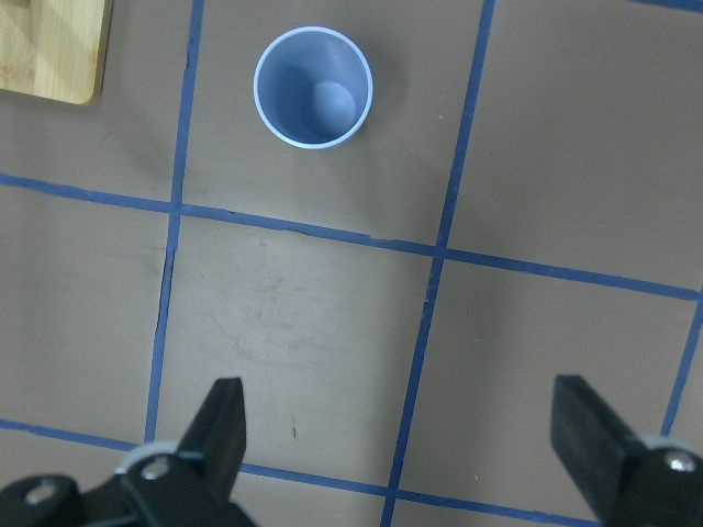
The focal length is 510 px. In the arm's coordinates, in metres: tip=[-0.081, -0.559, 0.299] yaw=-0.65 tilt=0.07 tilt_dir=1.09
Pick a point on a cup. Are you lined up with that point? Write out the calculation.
Cup: pixel (313, 82)
Spot straight below the gripper: (385, 258)
Gap right in the picture ≈ -0.059 m
Gap up in the picture ≈ 0.151 m
Picture right, in the arm's axes = (cos(yaw), sin(yaw)) = (cos(-0.65), sin(-0.65)) = (0.796, -0.605)
Picture up, in the arm's axes = (-sin(yaw), cos(yaw)) = (0.605, 0.796)
Move = gap right * picture right + gap up * picture up = -0.059 * (0.796, -0.605) + 0.151 * (0.605, 0.796) = (0.044, 0.156) m
Goal = tip + move = (-0.081, -0.559) + (0.044, 0.156) = (-0.037, -0.403) m
Length of the move = sqrt(0.044^2 + 0.156^2) = 0.162 m
Lined up (within 0.02 m)? 0.162 >= 0.02, so no
